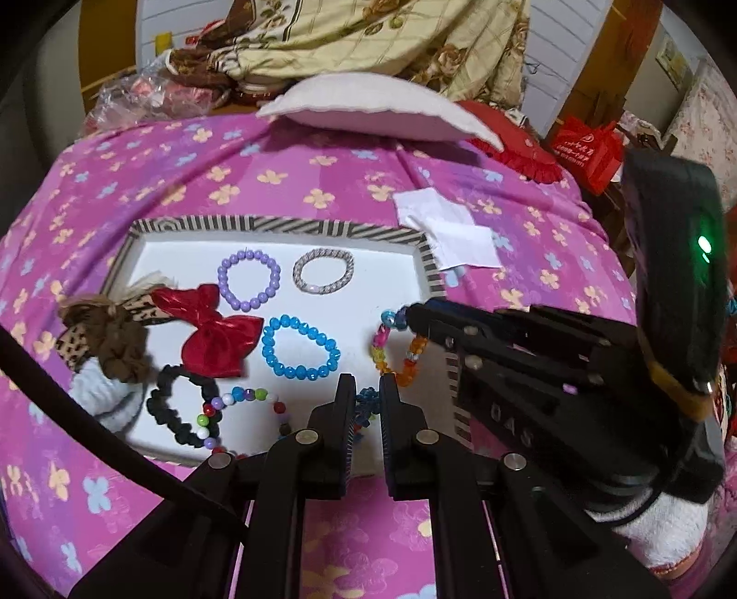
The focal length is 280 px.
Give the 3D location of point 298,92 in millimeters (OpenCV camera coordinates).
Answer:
(-109, -338, 335)

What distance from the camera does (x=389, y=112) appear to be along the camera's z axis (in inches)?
14.30

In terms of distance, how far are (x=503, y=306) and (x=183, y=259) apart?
0.370 metres

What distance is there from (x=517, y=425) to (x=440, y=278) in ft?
0.650

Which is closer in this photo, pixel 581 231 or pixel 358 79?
pixel 358 79

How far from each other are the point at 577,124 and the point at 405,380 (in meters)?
1.389

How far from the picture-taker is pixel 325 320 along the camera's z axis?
25.4 centimetres

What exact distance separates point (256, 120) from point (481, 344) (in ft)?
1.884

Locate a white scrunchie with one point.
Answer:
(104, 399)

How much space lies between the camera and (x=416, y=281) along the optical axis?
0.300 metres

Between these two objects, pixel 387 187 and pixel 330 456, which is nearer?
pixel 330 456

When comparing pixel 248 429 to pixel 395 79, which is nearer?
pixel 248 429

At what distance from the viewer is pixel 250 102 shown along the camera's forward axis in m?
0.567

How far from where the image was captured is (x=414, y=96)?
1.231 ft

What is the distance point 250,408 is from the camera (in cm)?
19.9

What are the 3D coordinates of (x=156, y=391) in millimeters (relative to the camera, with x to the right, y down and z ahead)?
(-167, 65, 170)

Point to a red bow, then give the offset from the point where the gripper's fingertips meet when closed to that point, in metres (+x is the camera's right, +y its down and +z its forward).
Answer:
[217, 333], offset (-0.120, -0.016, 0.071)

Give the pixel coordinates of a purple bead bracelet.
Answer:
[251,281]

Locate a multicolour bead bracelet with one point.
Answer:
(240,406)

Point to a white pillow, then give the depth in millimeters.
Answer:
(378,106), 353 millimeters

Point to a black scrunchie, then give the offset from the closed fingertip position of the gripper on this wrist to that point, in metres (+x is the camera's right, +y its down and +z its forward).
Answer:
(175,406), offset (-0.157, 0.044, 0.051)

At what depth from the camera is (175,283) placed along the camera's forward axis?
237mm

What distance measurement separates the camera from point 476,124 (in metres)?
0.408
